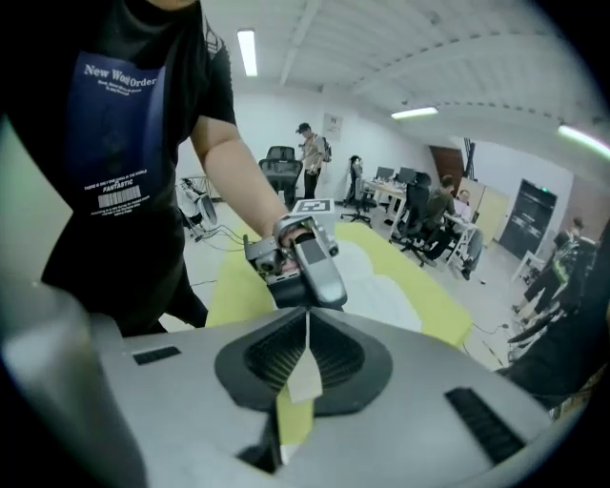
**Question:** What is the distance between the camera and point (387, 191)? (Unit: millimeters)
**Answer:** Approximately 2426 mm.

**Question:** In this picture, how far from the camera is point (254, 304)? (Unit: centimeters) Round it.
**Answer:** It's about 30 cm away.

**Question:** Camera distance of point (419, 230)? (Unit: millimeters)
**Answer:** I'd say 1500 mm.

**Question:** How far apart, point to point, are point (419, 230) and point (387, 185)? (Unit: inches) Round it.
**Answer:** About 68 in.

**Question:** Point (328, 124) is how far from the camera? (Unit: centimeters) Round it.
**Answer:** I'd say 279 cm.

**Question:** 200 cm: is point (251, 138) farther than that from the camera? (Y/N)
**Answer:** Y

